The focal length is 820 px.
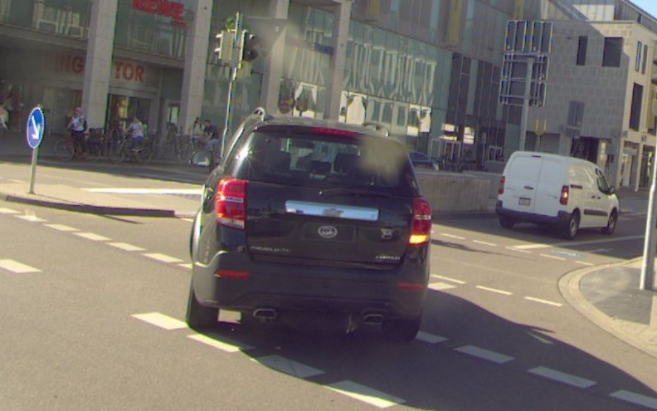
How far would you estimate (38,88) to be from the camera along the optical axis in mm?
46912

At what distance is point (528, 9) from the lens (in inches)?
2818

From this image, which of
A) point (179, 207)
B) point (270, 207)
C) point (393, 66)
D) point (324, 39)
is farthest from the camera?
point (393, 66)

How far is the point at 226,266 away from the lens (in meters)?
5.69

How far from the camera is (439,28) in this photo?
6133cm

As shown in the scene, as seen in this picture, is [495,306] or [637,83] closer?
[495,306]

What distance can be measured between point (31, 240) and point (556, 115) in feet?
215

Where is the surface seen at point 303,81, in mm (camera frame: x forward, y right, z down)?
(51127, -1413, -7326)

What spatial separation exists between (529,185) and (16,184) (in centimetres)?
1008

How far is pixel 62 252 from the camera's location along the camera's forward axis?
9.50 m

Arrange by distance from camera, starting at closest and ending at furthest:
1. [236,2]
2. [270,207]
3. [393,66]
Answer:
1. [270,207]
2. [236,2]
3. [393,66]

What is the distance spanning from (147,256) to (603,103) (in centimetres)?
6390

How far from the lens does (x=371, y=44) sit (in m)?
55.4

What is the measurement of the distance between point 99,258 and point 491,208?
14.6 meters

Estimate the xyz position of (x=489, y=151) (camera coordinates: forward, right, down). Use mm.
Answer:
(69357, 13976, -4437)

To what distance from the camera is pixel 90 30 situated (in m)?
36.8

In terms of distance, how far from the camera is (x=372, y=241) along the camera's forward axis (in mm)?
5763

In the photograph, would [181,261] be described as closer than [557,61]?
Yes

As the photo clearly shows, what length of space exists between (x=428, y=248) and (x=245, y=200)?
140 cm

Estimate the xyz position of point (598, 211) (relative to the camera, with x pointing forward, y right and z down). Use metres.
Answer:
(18.75, 6.40, 0.16)

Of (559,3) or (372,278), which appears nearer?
(372,278)

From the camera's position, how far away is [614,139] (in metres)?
67.0

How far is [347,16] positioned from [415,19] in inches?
474
